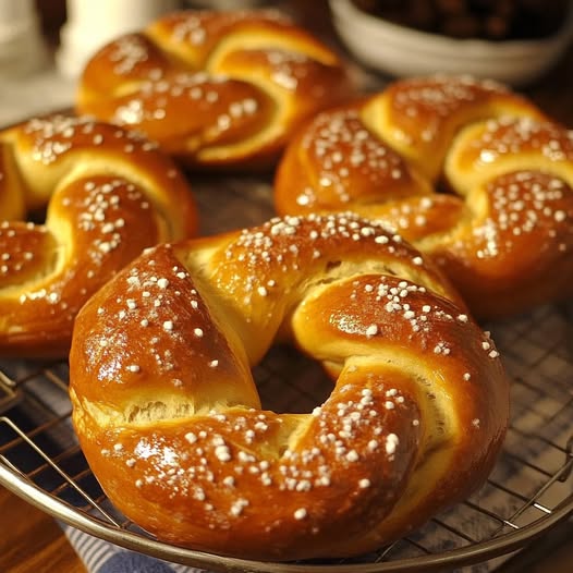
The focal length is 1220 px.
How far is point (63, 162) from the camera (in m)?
0.445
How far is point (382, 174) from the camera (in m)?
0.448
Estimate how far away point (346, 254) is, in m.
0.392
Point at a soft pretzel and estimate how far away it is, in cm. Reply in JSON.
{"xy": [253, 452], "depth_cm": 33.5}
